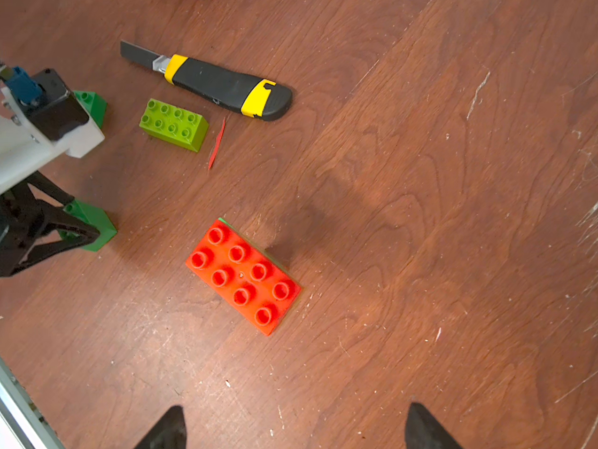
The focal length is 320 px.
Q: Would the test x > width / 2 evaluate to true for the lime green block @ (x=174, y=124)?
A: No
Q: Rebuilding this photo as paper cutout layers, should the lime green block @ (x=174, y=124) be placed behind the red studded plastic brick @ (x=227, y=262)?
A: Yes
